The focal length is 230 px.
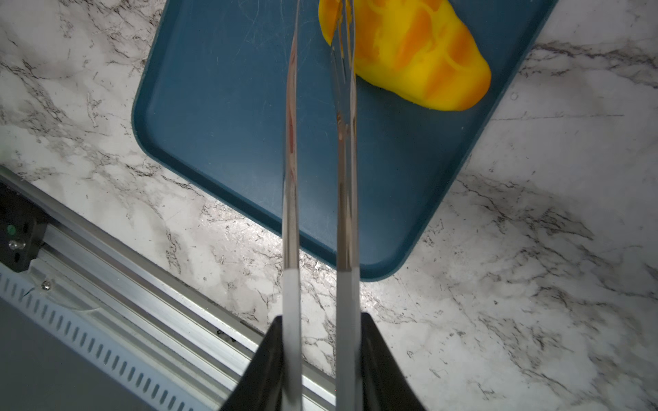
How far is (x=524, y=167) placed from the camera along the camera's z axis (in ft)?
0.594

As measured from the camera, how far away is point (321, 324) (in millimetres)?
217

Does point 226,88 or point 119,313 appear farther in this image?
point 119,313

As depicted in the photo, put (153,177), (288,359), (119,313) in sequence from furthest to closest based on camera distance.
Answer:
1. (119,313)
2. (153,177)
3. (288,359)

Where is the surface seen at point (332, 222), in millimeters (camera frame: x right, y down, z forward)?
(10, 19, 202)

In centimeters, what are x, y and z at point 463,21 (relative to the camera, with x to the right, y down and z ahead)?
(10.8, -12.5, 17.2)

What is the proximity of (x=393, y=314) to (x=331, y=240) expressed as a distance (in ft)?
0.277

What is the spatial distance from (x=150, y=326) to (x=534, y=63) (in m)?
0.414

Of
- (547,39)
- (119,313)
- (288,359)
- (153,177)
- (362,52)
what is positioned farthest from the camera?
(119,313)

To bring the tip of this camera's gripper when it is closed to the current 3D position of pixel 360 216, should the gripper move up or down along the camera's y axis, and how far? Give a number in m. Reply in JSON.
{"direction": "up", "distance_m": 0.037}

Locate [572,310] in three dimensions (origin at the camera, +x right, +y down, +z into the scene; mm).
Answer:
(204, 84, 186)

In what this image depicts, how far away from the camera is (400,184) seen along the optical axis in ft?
0.626

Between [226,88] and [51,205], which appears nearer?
[226,88]

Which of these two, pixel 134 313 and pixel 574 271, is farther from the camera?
pixel 134 313

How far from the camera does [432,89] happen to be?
152mm

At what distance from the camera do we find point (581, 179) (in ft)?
0.579

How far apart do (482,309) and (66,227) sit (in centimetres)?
41.7

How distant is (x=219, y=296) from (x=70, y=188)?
0.628 ft

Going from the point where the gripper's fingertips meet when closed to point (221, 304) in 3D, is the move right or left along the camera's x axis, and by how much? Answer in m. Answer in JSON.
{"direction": "left", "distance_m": 0.100}

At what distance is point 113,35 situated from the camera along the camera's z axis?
0.219 m

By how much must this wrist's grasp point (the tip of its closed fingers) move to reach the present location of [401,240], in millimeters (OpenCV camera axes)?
(68, -18, 100)

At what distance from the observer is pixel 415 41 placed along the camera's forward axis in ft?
0.463

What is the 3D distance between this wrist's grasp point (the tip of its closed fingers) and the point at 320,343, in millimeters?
145

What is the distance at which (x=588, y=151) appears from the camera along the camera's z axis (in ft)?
0.571

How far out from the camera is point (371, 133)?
19.0 centimetres

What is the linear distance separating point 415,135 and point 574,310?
18.5 centimetres

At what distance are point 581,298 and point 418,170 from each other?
16.1 centimetres
